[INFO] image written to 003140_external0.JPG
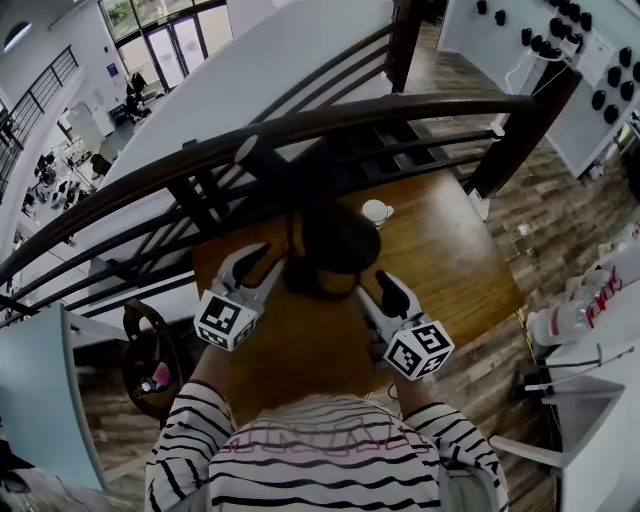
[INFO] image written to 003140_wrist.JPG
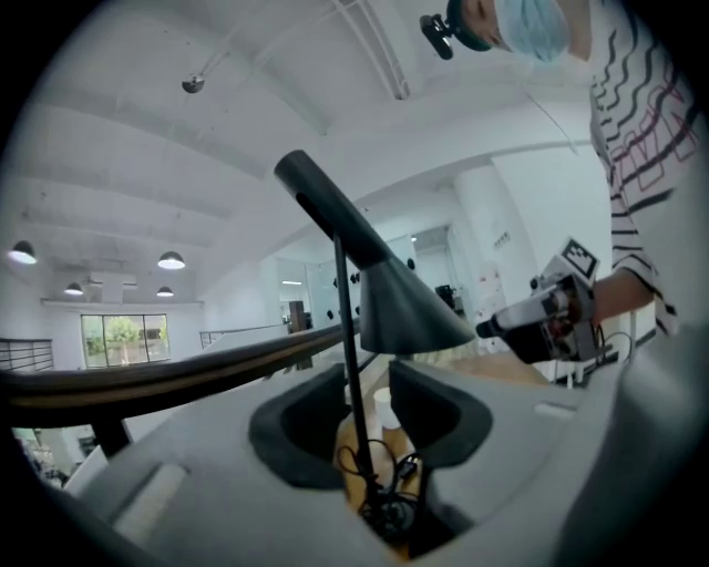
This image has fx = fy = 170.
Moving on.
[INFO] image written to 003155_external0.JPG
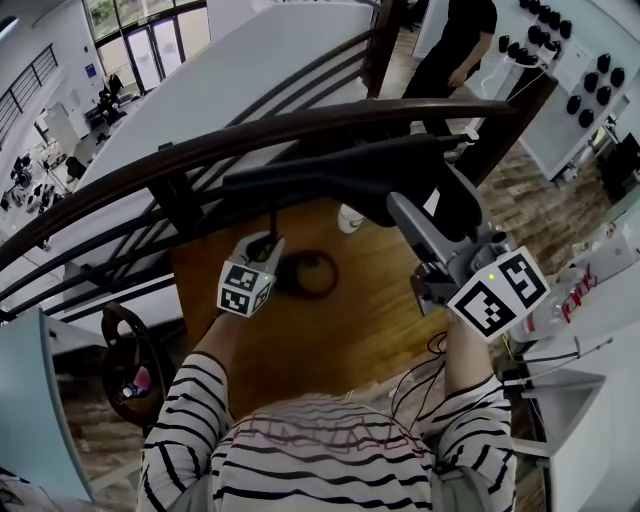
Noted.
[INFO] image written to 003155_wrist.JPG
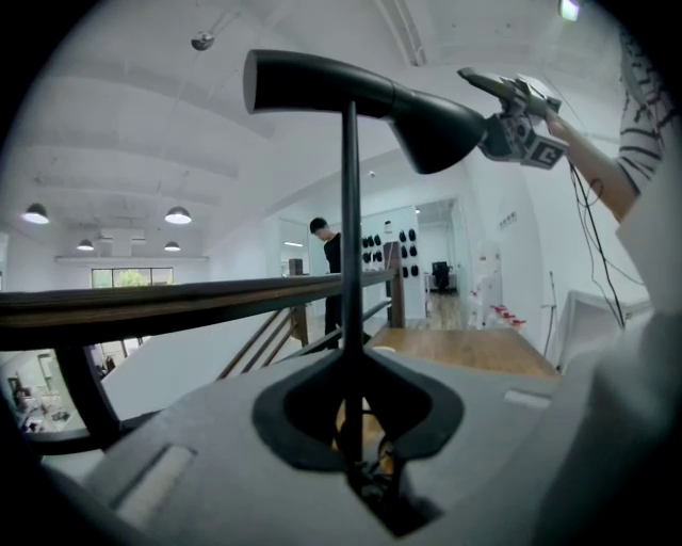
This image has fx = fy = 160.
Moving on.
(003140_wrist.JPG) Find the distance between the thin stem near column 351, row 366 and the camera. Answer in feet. Roughly 0.4 feet.
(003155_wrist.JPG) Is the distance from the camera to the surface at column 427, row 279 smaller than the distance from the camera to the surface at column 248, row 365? No.
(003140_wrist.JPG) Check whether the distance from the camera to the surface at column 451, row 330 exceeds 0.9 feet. No.
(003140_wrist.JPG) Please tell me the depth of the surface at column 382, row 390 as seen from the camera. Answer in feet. I'd say 1.4 feet.
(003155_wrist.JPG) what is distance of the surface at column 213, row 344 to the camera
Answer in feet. 4.2 feet from the camera.
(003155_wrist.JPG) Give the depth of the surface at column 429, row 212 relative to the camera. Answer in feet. Depth: 13.3 feet.
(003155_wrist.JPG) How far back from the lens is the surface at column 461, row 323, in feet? That's 9.4 feet.
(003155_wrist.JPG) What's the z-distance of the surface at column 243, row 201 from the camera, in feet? About 9.8 feet.
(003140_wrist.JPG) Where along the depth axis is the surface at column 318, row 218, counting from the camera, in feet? Roughly 0.5 feet from the viewpoint.
